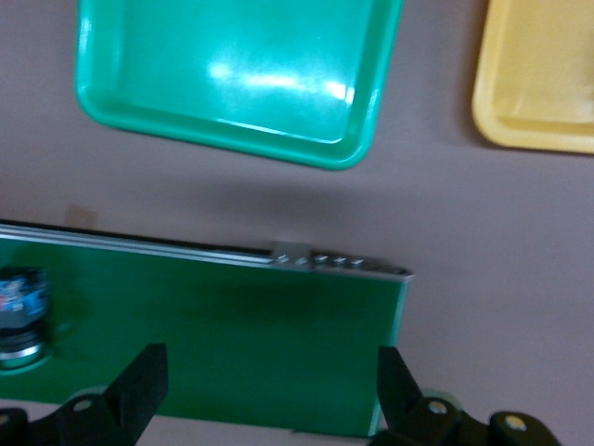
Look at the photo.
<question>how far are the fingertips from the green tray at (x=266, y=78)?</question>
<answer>The distance from the fingertips to the green tray at (x=266, y=78) is 9.5 in.</answer>
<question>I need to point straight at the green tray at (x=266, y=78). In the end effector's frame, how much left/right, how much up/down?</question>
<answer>To center the green tray at (x=266, y=78) on the tool axis, the gripper moves 0.6 in left and 6.7 in up.</answer>
